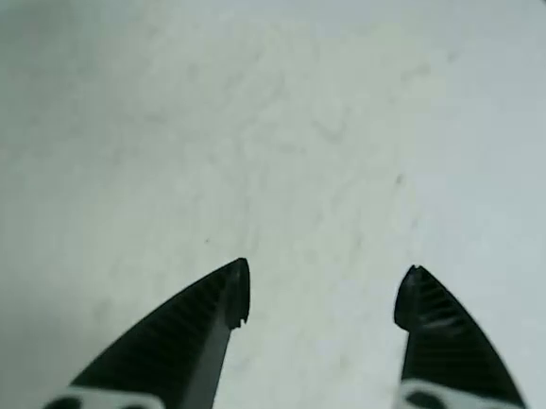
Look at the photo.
Depth comparison between the point at <42, 4> and the point at <430, 199>: which is farther?
a. the point at <430, 199>
b. the point at <42, 4>
Answer:
a.
Say the depth of the point at <502, 60>.
a. 25.8 cm
b. 39.1 cm
Answer:
b.
From this vantage point, how far off is the point at <424, 8>?
a. 24.1 cm
b. 15.5 cm
c. 37.3 cm
Answer:
c.
what depth is the point at <477, 76> at
a. 23.0 cm
b. 62.7 cm
c. 37.9 cm
d. 103.6 cm
Answer:
c.
What's the z-distance of the point at <478, 78> from the camera?
a. 75.4 cm
b. 37.9 cm
Answer:
b.
Not the pixel distance, the real one: how far is the point at <477, 76> from the point at <42, 4>?
a. 34.4 cm
b. 16.5 cm
c. 71.4 cm
Answer:
a.
Tell me how far it is between the point at <502, 60> and the point at <424, 8>.
a. 1.9 cm
b. 5.2 cm
c. 8.6 cm
d. 3.2 cm
Answer:
c.
